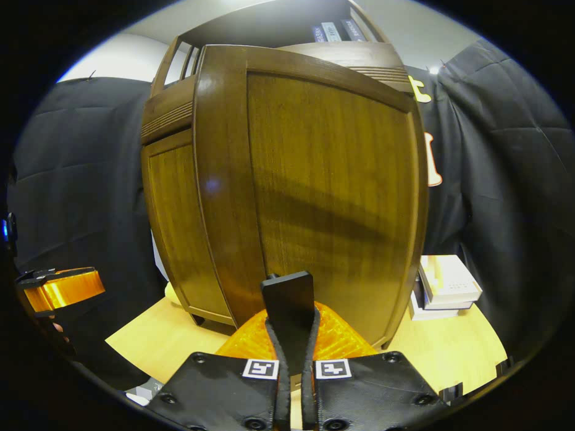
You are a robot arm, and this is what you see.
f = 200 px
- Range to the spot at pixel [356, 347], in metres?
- Around 0.073 m.
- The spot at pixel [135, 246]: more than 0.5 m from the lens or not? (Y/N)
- Y.
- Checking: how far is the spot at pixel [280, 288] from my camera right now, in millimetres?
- Around 103 mm.
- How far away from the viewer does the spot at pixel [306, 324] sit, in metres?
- Around 0.103 m.
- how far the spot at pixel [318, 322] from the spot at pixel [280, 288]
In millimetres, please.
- Around 33 mm.
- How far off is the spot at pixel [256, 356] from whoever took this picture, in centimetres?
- Around 7.0 cm.
